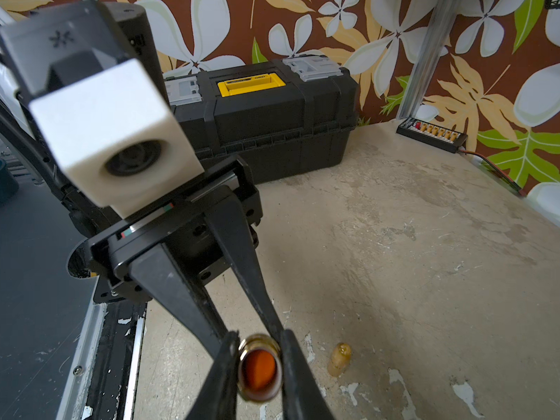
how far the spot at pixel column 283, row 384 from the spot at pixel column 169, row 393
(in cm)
About 28.3 cm, straight-line.

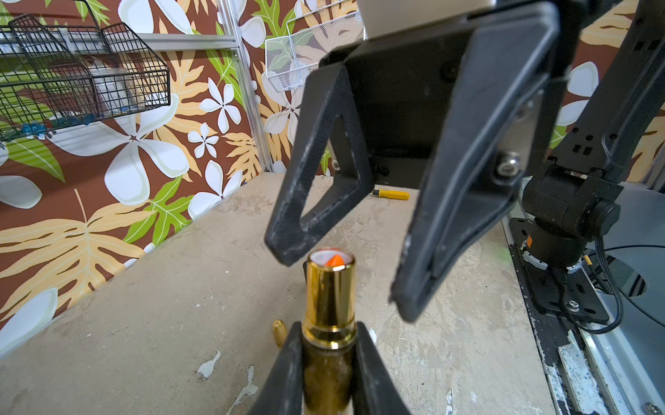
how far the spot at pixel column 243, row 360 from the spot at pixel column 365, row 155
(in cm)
About 31.3 cm, straight-line.

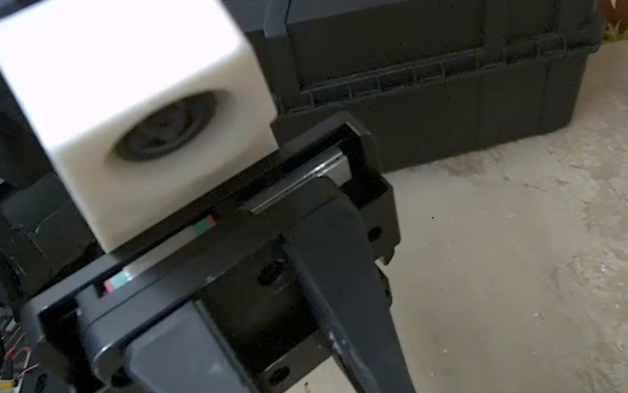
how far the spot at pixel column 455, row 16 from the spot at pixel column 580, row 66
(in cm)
About 14.8 cm, straight-line.

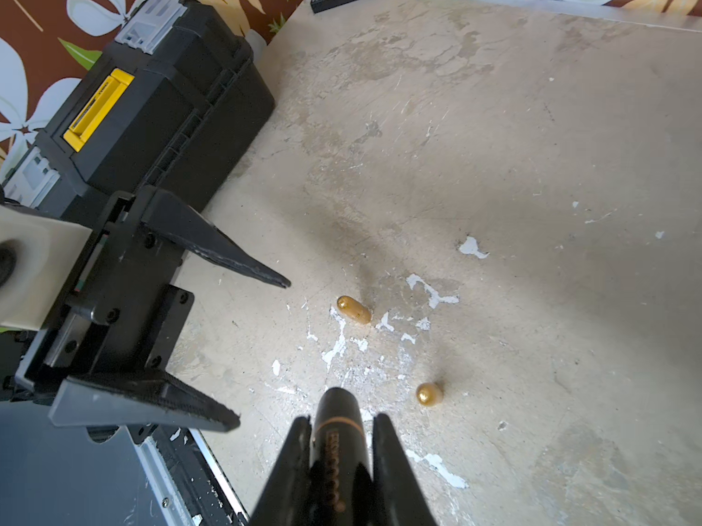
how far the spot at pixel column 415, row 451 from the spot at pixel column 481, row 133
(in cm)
About 35.8 cm, straight-line.

